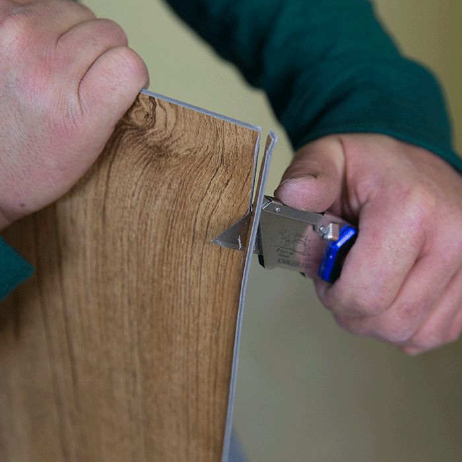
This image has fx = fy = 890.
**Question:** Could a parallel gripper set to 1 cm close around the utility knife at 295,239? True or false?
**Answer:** False

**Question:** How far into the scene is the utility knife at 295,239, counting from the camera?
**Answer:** Around 436 mm.

